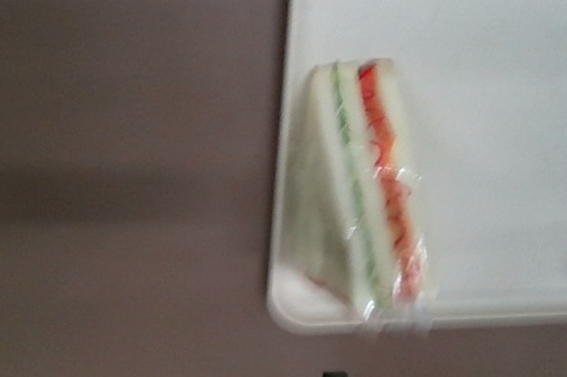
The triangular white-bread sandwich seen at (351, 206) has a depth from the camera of 27.7 cm.
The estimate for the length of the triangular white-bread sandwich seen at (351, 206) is 14.5 cm.
